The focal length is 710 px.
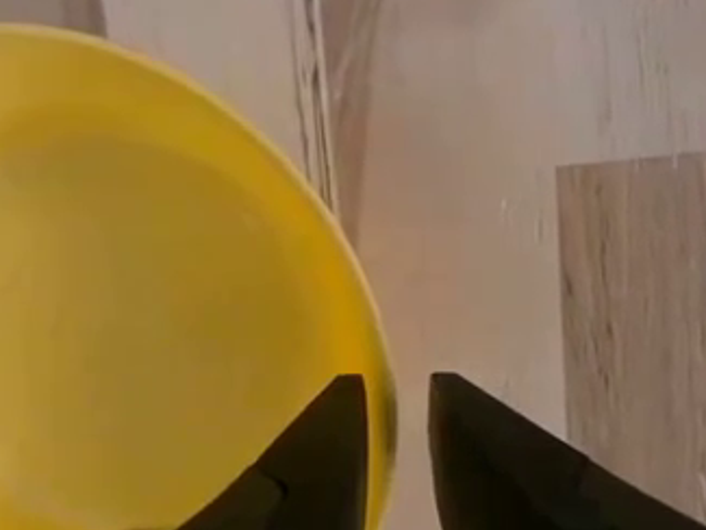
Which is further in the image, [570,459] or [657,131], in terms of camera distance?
[657,131]

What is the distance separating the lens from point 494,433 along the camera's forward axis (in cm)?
8.3

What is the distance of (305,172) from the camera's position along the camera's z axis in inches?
5.90

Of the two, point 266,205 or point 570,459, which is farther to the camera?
point 266,205

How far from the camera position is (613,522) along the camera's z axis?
6.2cm

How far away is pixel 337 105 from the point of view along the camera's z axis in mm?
148

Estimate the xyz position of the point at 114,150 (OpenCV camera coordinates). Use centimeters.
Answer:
(-4.9, -2.3, 14.2)

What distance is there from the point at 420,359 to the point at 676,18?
86 mm

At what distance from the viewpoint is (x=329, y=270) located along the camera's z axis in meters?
0.15

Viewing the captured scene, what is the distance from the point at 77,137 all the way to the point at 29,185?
0.052 ft

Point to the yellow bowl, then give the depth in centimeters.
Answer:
(22, 300), 15.2 centimeters

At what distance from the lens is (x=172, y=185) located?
146 millimetres

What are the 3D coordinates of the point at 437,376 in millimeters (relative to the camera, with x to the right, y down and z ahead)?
(13, 17, 105)

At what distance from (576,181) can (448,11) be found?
0.04m

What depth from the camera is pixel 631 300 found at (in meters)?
0.15

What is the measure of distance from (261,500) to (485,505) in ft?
0.09

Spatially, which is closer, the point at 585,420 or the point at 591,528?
the point at 591,528

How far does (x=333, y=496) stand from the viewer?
6.7cm
